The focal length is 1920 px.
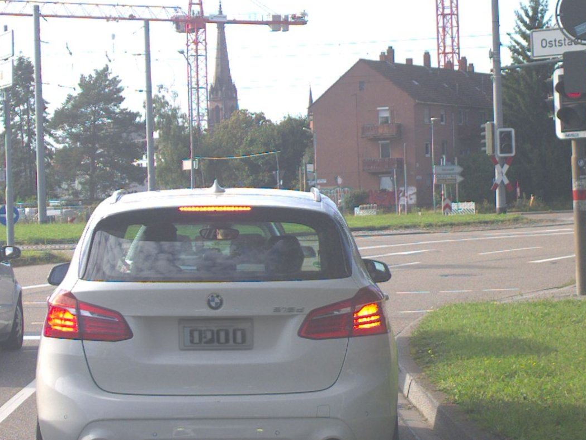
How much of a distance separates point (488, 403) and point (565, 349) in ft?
11.7

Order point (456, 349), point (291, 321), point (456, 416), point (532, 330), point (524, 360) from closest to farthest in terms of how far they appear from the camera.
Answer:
point (291, 321) < point (456, 416) < point (524, 360) < point (456, 349) < point (532, 330)

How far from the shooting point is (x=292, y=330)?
351 inches

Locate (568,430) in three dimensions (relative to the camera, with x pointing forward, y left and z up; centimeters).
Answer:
(1094, -157, -119)

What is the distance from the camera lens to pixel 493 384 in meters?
13.4

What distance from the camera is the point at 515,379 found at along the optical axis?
1383 cm

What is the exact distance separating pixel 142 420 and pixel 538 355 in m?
7.36

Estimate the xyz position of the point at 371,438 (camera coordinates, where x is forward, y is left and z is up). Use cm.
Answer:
(884, -36, -100)

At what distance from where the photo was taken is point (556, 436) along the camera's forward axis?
1051cm

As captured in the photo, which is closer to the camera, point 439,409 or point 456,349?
point 439,409

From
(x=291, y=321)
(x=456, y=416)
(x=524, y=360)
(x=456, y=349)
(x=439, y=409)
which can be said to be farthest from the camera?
(x=456, y=349)

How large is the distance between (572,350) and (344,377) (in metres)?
7.58

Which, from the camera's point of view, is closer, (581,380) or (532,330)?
(581,380)

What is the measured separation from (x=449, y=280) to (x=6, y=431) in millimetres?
19964

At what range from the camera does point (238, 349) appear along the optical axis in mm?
8933

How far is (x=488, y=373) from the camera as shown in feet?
46.8

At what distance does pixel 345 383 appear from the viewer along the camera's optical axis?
8.87 meters

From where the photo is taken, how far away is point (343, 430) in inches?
347

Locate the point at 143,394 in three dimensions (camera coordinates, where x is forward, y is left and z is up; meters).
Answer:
(8.85, 0.69, -0.80)

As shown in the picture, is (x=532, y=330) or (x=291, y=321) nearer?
(x=291, y=321)

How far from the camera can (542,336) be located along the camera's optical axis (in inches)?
679

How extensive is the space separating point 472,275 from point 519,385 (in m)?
20.7

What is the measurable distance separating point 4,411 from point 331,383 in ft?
18.1
